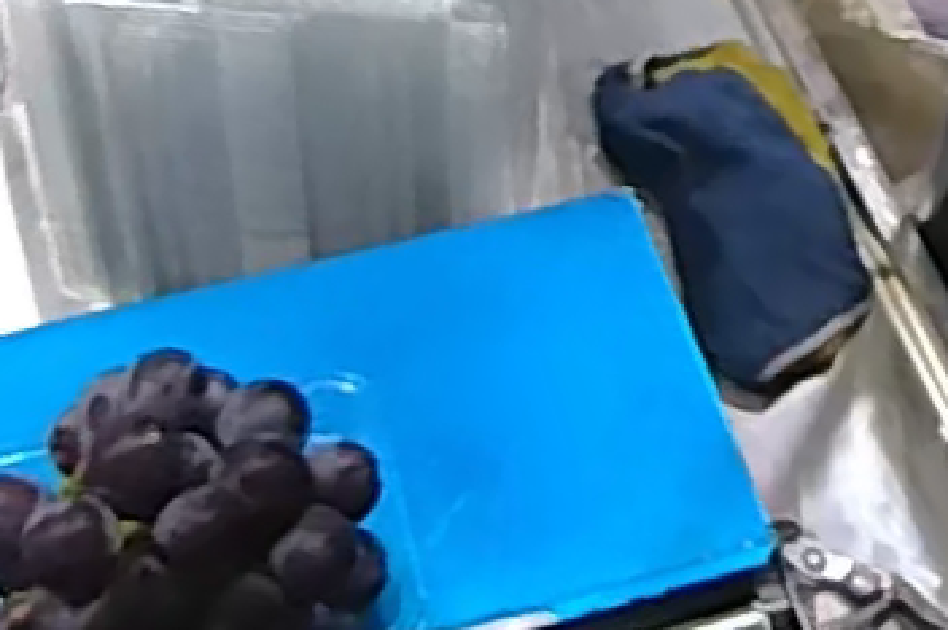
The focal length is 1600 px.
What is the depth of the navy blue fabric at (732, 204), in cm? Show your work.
Opposite edges: (667, 57), (825, 372)
Real size ≈ 18.7 cm
Size in the image = √((825 - 667)² + (372 - 57)²) = 352 px
Distance = focal length × real size / size in the image = 1600 × 18.7 / 352 = 85.0 cm
